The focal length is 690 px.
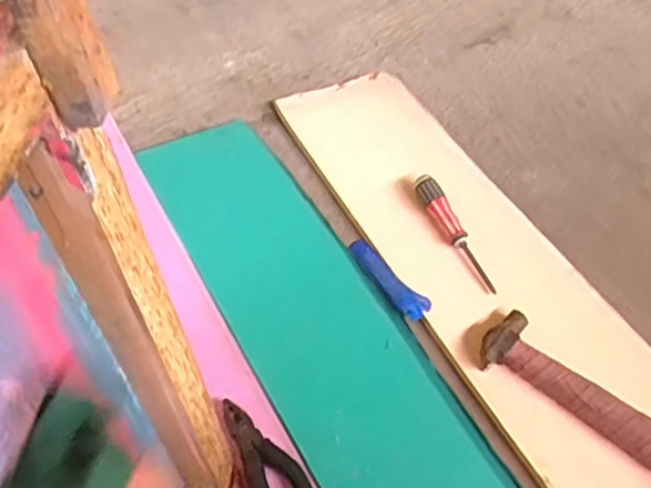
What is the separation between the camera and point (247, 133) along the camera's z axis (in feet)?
3.00

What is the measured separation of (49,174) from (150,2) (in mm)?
882

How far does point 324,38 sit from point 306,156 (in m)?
0.26

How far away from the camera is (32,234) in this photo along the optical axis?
344 millimetres

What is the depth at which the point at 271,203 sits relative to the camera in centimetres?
85.9

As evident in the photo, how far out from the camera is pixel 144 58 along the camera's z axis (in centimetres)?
103.1

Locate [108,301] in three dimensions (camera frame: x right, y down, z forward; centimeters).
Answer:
(-12.6, 3.3, 40.0)

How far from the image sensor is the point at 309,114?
93.6 cm

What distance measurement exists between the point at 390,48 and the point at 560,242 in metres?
0.42

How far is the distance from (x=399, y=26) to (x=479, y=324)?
1.804 feet

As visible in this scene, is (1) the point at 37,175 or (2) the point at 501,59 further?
(2) the point at 501,59

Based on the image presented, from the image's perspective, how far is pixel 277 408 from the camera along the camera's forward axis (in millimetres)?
687

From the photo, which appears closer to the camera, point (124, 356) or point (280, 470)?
point (124, 356)

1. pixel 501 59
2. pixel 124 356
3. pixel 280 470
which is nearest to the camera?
pixel 124 356

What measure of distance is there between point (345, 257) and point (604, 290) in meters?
0.29

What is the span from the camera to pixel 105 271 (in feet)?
1.25

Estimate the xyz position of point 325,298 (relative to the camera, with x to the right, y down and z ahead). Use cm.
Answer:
(0.0, 6.1, 76.9)

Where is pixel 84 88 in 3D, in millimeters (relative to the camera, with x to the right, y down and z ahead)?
(-101, -65, 289)

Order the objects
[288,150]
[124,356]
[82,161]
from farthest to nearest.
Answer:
1. [288,150]
2. [124,356]
3. [82,161]

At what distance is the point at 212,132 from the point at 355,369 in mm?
394

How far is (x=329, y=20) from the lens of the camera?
3.579 ft

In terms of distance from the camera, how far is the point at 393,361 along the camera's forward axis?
0.71 m
